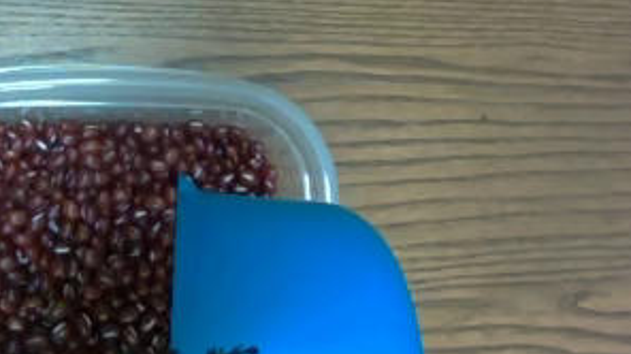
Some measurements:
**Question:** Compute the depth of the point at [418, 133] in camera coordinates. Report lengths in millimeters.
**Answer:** 348 millimeters.

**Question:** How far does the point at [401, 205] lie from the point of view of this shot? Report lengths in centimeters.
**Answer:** 34.3 centimeters.

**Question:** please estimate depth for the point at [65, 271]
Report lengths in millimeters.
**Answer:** 229 millimeters.

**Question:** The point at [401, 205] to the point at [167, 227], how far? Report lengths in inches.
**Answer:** 5.3 inches.

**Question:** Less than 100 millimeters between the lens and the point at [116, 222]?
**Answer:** No.

